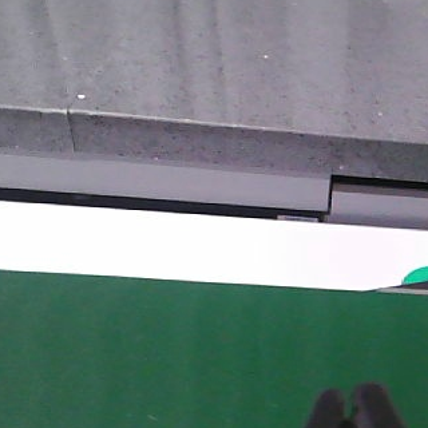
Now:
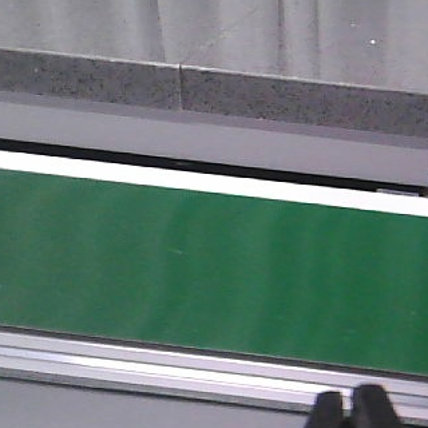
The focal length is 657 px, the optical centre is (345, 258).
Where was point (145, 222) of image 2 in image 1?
[45, 322]
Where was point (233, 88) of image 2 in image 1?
[125, 131]
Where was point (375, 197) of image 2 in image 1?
[276, 229]
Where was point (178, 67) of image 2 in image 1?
[66, 112]
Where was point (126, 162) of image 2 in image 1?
[20, 199]
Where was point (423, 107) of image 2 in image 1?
[315, 145]
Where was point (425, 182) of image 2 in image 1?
[323, 207]
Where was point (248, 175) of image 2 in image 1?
[146, 208]
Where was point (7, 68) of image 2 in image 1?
out of view
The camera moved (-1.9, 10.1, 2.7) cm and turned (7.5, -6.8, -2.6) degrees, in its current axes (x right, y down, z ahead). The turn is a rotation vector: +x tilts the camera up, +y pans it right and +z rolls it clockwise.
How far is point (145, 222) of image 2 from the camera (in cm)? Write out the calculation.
Same point in image 1: (45, 322)
Lens distortion: small
With the camera's turn undone = (45, 322) rotated by (-7.5, 6.8, 2.6) degrees = (126, 394)
Parallax in y = 394 - 222 = 172 px
Pixels from centre = 394 - 258 = 136 px
Depth = (focal length * move down - pixels from centre * move ahead) / parallax = (657 * 10.1 - 136 * 2.7) / 172 = (6635.7 - 367.2) / 172 = 6268.5 / 172 = 36.4 cm
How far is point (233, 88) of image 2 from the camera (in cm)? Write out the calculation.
Same point in image 1: (125, 131)
Lens distortion: small
With the camera's turn undone = (125, 131) rotated by (-7.5, 6.8, 2.6) degrees = (216, 213)
Parallax in y = 213 - 88 = 125 px
Pixels from centre = 213 - 258 = -45 px
Depth = (focal length * move down - pixels from centre * move ahead) / parallax = (657 * 10.1 - (-45) * 2.7) / 125 = (6635.7 - (-121.5)) / 125 = 6757.2 / 125 = 54.1 cm
